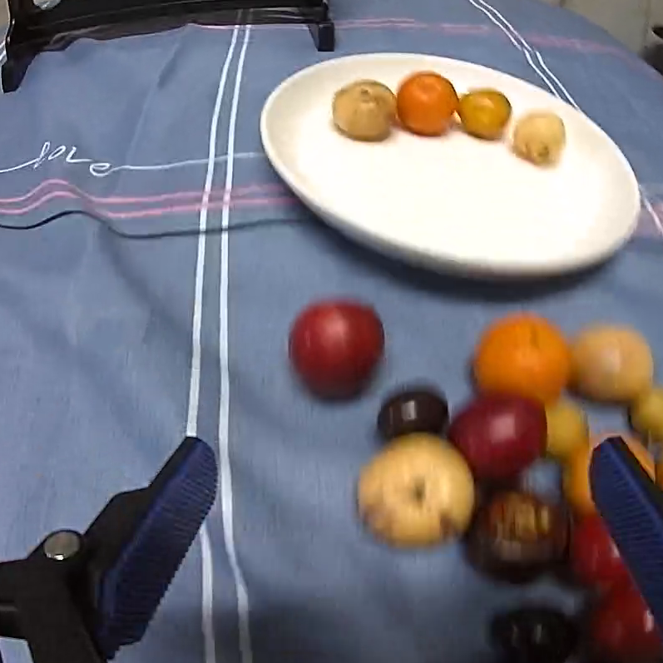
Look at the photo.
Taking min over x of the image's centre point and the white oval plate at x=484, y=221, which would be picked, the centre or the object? the centre
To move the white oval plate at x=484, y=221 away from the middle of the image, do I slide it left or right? right
